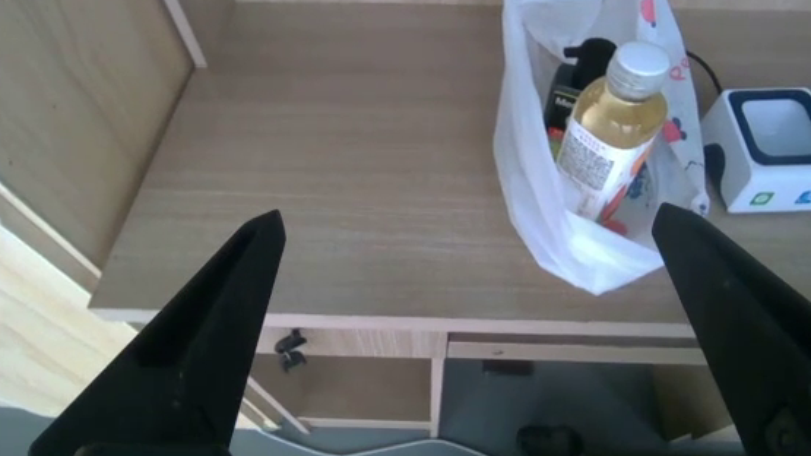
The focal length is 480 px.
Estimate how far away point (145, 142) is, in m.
0.511
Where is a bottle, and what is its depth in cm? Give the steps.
Location: (618, 113)
Edges: (574, 108), (649, 145)
Size in the image = √((649 - 574)² + (145 - 108)²) = 84 px
Actual size ≈ 6.1 cm
Depth = focal length × actual size / size in the image = 480 × 6.1 / 84 = 34.9 cm
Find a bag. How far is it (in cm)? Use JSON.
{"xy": [566, 8], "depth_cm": 51.4}
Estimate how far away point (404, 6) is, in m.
0.659
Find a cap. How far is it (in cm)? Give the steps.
Location: (637, 67)
Edges: (626, 98), (648, 43)
Size in the image = √((648 - 626)² + (98 - 43)²) = 59 px
Actual size ≈ 4.1 cm
Depth = focal length × actual size / size in the image = 480 × 4.1 / 59 = 33.4 cm
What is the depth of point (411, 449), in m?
1.017
